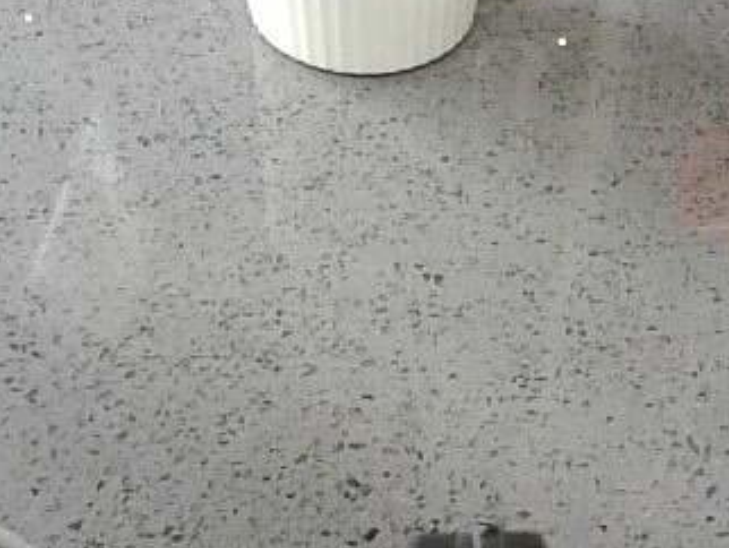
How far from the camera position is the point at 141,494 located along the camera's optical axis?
9.67 inches

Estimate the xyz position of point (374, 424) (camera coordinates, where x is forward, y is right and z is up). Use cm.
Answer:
(25.5, 0.2, -3.5)

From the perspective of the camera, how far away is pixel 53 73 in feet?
1.111

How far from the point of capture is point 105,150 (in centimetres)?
31.7

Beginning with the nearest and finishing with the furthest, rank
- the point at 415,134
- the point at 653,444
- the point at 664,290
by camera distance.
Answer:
the point at 653,444 → the point at 664,290 → the point at 415,134

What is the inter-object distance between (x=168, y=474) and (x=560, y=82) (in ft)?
0.549

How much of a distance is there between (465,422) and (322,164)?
9.3cm

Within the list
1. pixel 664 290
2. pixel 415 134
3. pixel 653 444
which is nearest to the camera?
pixel 653 444

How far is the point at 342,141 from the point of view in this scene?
319 mm

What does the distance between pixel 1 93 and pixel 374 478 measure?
0.166m

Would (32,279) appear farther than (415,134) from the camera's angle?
No

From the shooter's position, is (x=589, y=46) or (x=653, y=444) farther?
(x=589, y=46)

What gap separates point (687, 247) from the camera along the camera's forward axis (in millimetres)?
290

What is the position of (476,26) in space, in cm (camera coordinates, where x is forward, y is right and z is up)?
(35.3, 3.6, 7.8)

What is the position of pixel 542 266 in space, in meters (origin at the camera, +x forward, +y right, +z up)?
(0.287, 0.046, 0.002)

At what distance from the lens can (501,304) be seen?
10.95 inches

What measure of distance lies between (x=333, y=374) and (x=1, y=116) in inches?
5.13

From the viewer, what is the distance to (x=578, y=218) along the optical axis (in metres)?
0.298

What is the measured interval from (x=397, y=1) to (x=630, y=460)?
0.151m

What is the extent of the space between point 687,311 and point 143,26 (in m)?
0.186

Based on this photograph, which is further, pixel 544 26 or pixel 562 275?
pixel 544 26

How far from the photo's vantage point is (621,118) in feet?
1.062

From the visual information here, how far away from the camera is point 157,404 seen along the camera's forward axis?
26.2 cm
